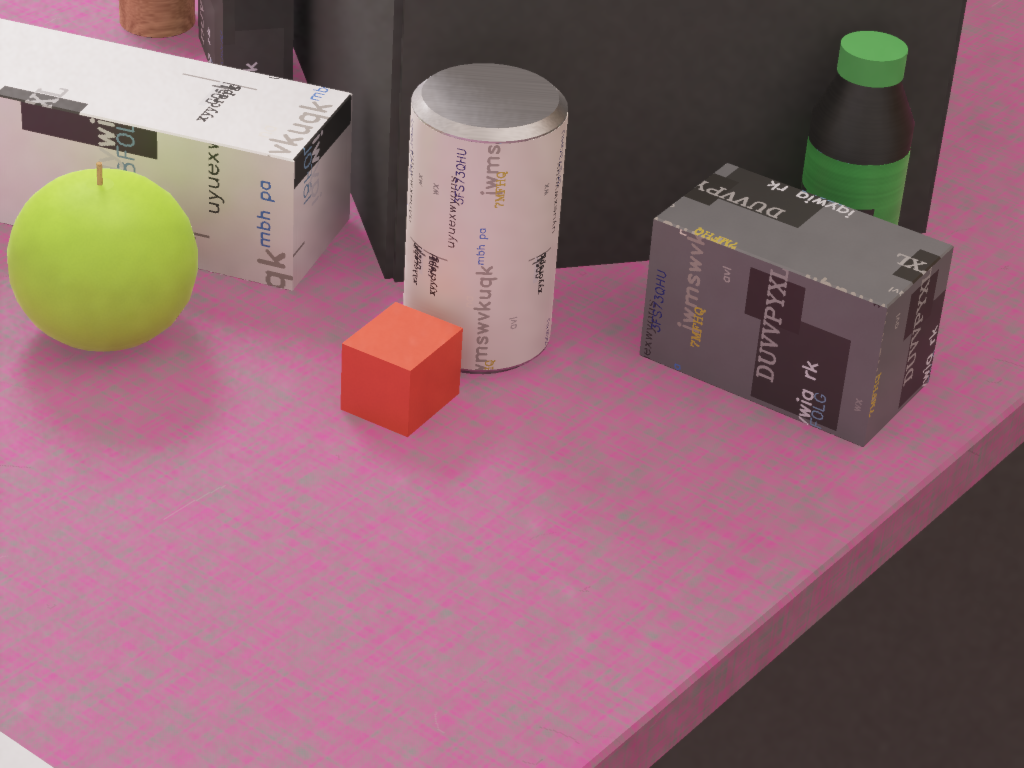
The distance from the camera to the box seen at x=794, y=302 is 103.6 cm.
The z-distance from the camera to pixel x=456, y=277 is 104.9 cm.
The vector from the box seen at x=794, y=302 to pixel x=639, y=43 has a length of 14.7 cm.
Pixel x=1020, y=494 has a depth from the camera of 233.6 cm.
